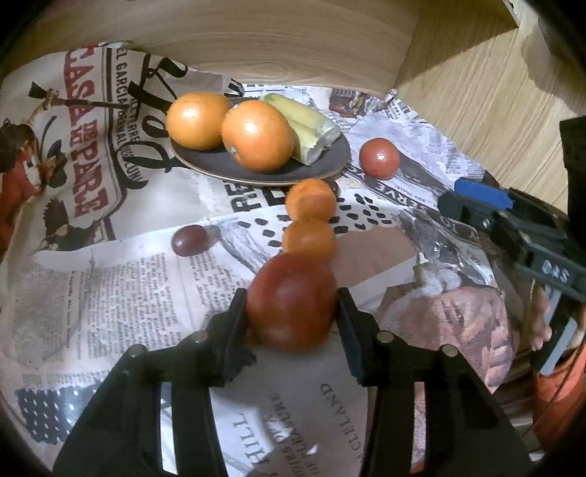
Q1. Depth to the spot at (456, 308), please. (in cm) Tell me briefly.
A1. 13.7 cm, roughly.

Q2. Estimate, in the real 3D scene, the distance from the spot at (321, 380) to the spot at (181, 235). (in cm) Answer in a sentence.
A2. They're about 11.8 cm apart.

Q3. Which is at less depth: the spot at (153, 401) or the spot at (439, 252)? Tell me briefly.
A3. the spot at (153, 401)

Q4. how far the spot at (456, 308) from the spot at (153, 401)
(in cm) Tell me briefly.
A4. Roughly 19.7 cm in a straight line.

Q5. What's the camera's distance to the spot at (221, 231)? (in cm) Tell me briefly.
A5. Approximately 15.5 cm.

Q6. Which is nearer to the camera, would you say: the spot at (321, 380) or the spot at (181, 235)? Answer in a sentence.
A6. It's the spot at (321, 380).

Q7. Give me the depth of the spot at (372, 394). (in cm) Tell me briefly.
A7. Looks like 9.7 cm.

